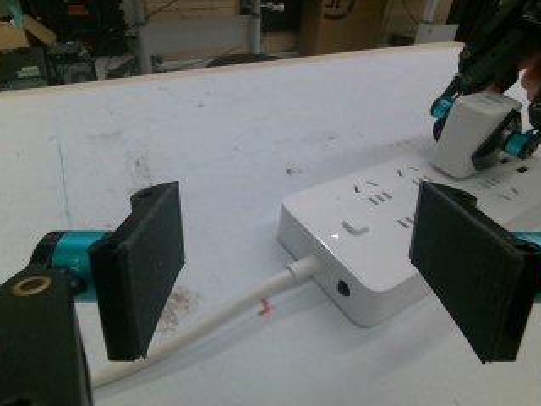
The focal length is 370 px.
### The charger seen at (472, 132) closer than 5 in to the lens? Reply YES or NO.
NO

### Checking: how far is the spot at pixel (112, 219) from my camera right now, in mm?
Roughly 253 mm from the viewpoint.

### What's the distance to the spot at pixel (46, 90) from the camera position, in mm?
Roughly 420 mm from the viewpoint.

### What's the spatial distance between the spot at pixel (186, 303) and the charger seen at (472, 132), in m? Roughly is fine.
It comes to 0.21 m.

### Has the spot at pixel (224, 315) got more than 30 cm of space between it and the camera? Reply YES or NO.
NO

